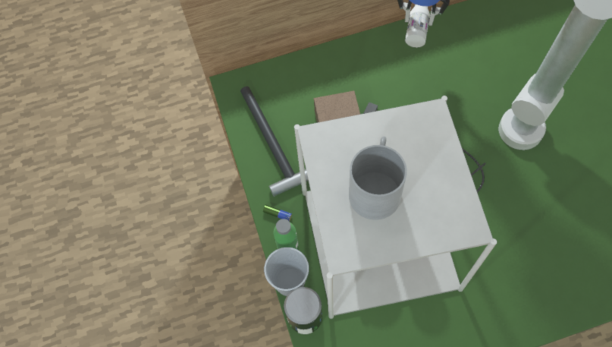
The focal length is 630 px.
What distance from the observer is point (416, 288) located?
1.341 metres

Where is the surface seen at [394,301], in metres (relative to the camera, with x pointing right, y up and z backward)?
(0.189, -0.273, -1.331)

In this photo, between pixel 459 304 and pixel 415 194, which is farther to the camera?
pixel 459 304

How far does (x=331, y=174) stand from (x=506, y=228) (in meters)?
0.501

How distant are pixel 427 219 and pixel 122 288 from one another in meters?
1.373

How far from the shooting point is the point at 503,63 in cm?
158.2

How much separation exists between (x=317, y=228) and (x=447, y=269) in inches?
11.69

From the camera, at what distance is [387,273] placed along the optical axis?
1.357 m

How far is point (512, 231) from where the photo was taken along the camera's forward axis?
139.4 cm

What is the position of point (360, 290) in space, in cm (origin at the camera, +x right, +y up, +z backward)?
(11.7, -25.1, -134.5)

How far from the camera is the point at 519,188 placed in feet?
4.715

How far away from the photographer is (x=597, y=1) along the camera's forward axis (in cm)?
101.9

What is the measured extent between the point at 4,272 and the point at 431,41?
162.9 centimetres

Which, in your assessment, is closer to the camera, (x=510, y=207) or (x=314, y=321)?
(x=314, y=321)

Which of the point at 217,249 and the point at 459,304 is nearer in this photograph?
the point at 459,304

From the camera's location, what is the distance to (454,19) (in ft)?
5.403

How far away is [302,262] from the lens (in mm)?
1313
